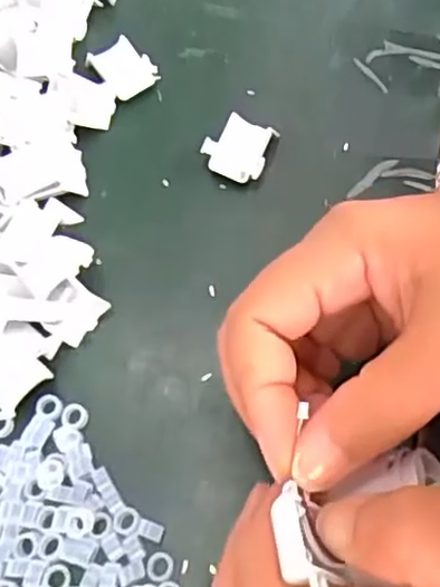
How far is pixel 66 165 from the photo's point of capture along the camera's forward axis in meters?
0.315

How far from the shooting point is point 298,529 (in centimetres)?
18.9

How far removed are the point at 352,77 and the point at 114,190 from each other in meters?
0.132

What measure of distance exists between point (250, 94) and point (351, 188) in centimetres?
7.1

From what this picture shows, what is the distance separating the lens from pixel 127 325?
0.296 meters

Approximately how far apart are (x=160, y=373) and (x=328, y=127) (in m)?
0.139

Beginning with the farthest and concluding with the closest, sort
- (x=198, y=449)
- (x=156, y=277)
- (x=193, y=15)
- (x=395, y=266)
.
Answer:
(x=193, y=15) > (x=156, y=277) > (x=198, y=449) > (x=395, y=266)

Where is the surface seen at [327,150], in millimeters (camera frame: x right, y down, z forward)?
(51, -69, 322)

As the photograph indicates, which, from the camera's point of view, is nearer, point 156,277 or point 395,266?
point 395,266

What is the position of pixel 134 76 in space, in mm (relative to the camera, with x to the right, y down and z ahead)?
(-43, -107, 335)

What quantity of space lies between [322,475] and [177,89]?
21.5 centimetres

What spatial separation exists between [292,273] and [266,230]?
0.105m

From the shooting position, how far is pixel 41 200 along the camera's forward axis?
0.311m

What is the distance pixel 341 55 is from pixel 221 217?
11.0 cm

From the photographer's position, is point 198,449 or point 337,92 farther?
point 337,92

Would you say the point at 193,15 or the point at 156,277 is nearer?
the point at 156,277

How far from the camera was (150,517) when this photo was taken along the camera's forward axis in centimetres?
26.9

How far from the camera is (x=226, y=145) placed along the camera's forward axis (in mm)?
313

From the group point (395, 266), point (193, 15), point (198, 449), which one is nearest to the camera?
point (395, 266)

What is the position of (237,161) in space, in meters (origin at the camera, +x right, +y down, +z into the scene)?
(0.008, -0.061, 0.311)

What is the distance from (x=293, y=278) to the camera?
208mm

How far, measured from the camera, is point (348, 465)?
198 millimetres

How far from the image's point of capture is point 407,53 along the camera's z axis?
34.0 cm
